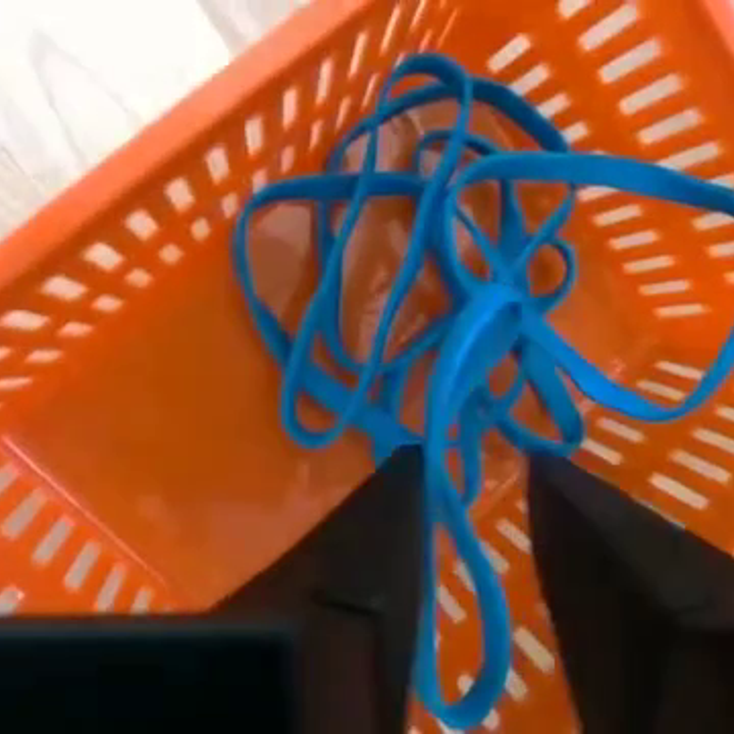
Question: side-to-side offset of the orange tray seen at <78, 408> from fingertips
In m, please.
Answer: left by 0.080 m

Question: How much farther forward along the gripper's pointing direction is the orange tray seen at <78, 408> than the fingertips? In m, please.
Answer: 0.026 m

